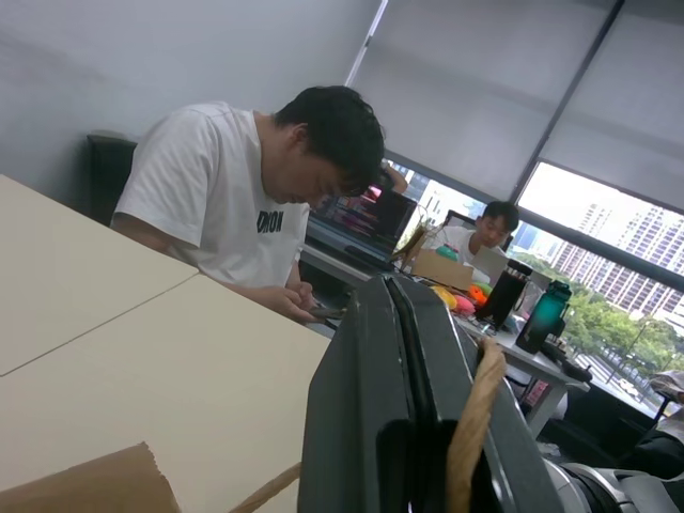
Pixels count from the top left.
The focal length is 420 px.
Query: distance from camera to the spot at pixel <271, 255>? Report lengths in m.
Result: 1.029 meters.
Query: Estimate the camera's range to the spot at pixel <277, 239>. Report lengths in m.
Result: 1.036 meters.
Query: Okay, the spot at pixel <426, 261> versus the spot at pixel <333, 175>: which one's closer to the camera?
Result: The spot at pixel <333, 175>.
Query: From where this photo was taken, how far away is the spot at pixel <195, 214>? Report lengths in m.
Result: 0.815 meters.
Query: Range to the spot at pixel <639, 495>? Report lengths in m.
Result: 0.295 meters.
